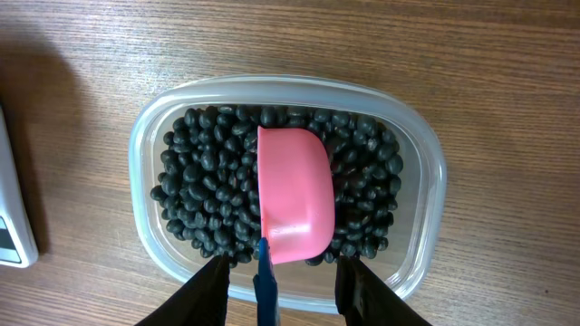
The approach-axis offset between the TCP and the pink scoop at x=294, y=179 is 1.9 inches.
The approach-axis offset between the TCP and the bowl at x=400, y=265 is 1.7 inches.
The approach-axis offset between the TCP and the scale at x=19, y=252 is 5.5 inches.
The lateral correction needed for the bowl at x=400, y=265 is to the right.
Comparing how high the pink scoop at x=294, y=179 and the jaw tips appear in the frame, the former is higher.
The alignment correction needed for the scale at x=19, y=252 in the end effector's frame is 9.9 inches left and 4.7 inches down.
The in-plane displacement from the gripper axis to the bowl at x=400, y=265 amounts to 2.3 inches right and 1.6 inches down.
